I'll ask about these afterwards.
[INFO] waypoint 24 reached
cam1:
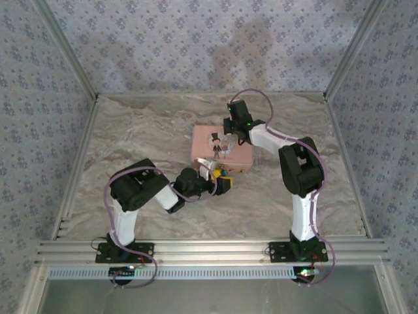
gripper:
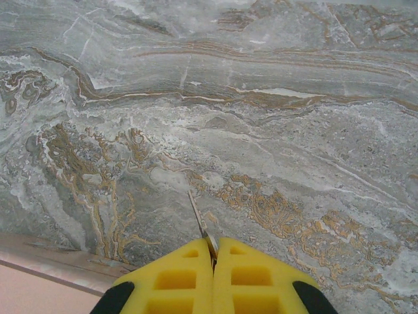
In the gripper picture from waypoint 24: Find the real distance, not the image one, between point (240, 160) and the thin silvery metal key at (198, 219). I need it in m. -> around 0.05 m
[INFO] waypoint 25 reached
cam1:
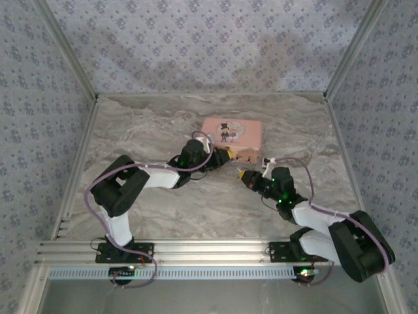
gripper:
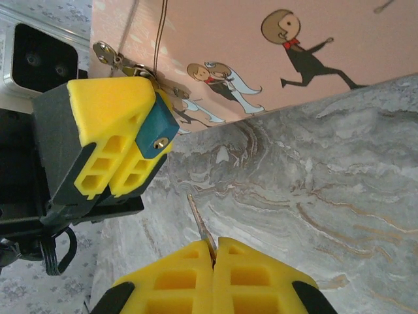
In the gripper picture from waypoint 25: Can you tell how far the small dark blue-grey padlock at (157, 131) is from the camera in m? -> around 0.12 m
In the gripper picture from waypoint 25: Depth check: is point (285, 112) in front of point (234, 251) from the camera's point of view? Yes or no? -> no
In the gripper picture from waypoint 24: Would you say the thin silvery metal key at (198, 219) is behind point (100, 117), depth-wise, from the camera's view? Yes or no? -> no
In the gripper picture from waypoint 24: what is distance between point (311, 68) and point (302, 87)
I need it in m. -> around 0.02 m
